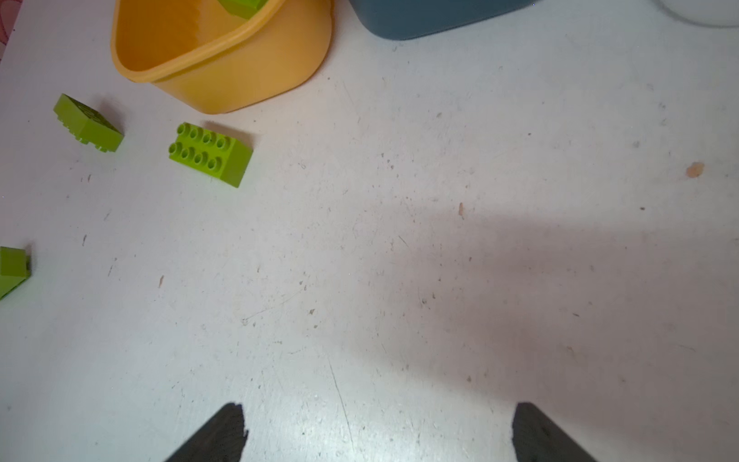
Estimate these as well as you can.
The spot at (75, 333) sits 282 millimeters from the camera.
In camera coordinates, the spot at (222, 357) has a depth of 219 millimeters.
The spot at (258, 311) has a depth from the camera of 217 millimeters.
In this image, the depth of the spot at (256, 16) is roughly 182 millimeters.
